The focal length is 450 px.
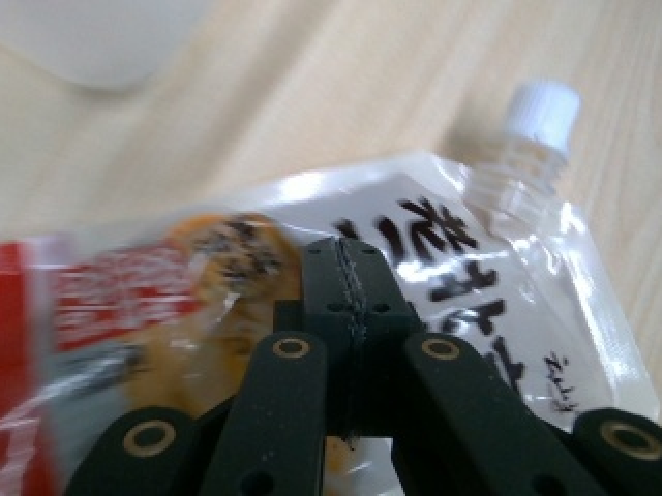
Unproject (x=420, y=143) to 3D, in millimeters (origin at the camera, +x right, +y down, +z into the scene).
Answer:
(28, -33, 143)

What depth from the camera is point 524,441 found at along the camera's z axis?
54mm

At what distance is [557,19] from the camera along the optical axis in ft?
0.550

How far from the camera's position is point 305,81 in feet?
0.454

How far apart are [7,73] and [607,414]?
155 millimetres

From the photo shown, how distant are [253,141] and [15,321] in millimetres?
77

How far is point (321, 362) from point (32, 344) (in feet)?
0.248

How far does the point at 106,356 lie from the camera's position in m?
0.089

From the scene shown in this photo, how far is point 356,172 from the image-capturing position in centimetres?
13.3

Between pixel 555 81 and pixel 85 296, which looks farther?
pixel 555 81

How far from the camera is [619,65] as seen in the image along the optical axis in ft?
0.558

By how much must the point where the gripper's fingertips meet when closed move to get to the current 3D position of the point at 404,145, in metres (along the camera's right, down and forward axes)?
(0.021, -0.039, 0.028)

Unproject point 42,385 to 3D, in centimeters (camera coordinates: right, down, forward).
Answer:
(-6.6, 3.2, 9.8)

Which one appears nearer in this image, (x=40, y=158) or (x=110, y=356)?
(x=110, y=356)

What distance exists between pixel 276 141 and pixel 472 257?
6.5 centimetres

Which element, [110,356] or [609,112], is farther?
[609,112]

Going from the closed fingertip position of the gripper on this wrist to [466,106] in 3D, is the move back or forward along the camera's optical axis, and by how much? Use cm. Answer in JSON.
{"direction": "forward", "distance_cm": 3.7}

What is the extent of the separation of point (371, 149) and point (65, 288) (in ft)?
0.305

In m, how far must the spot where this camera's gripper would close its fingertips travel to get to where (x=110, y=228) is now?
0.061

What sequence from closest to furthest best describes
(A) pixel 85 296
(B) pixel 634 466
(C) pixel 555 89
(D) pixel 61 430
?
(B) pixel 634 466, (D) pixel 61 430, (A) pixel 85 296, (C) pixel 555 89

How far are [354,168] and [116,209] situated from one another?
2.68 inches

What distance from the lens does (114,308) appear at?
10.5 centimetres

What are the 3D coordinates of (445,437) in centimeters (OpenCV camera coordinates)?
(1.5, 2.4, 5.8)

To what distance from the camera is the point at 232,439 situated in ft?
0.173

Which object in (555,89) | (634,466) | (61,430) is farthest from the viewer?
(555,89)

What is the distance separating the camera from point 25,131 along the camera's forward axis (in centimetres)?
11.5

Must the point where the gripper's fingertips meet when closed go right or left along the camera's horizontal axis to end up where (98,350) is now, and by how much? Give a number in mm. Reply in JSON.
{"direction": "left", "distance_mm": 51}
